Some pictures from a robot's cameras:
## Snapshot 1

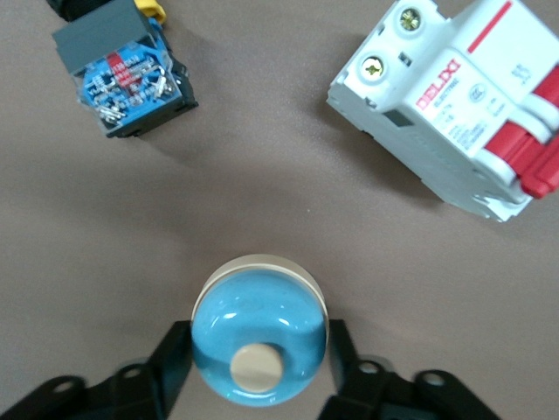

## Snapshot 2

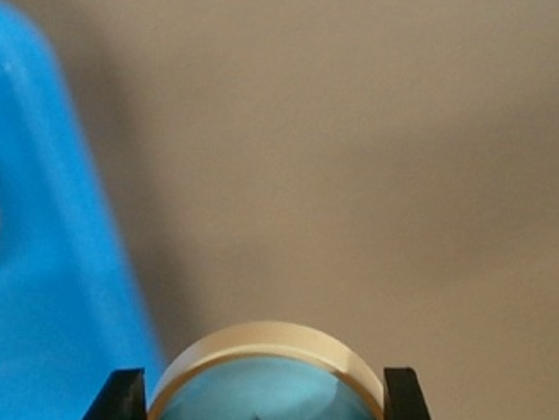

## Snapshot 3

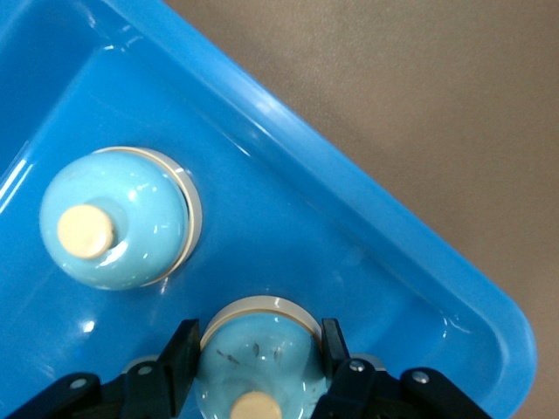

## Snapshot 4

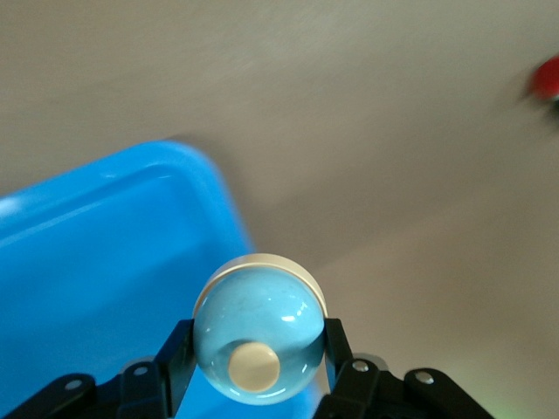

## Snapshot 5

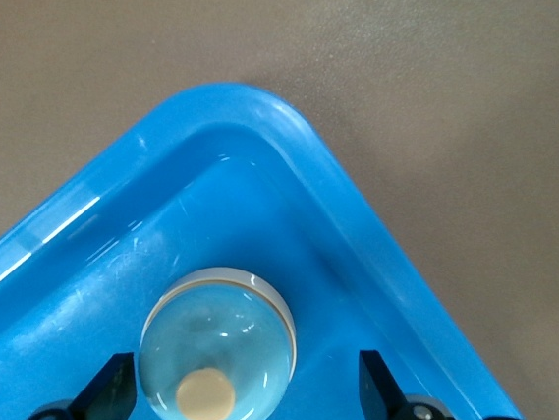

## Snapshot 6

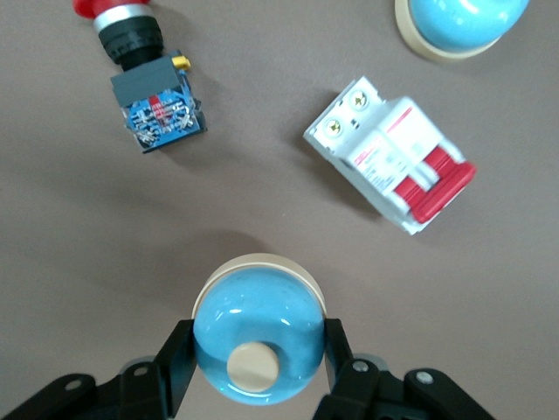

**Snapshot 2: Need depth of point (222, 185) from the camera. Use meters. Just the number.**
0.29

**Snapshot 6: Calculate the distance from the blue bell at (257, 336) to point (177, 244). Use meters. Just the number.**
0.10

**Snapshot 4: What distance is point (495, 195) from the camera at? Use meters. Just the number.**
0.32

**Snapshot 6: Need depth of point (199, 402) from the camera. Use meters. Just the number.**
0.23

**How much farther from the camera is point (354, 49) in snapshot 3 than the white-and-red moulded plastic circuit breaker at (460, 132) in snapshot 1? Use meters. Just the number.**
0.07

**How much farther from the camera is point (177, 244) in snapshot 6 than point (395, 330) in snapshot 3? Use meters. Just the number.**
0.04

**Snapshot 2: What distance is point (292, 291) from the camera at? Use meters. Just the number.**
0.32

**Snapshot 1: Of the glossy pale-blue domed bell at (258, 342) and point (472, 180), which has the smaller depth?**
point (472, 180)

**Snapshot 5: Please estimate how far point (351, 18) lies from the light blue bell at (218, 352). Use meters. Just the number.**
0.13

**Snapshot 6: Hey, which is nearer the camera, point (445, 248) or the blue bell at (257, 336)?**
blue bell at (257, 336)

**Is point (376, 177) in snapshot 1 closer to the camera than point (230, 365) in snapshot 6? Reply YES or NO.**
NO

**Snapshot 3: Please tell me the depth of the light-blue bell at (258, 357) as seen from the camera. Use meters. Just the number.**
0.13

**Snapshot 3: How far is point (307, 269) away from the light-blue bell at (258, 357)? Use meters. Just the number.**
0.05

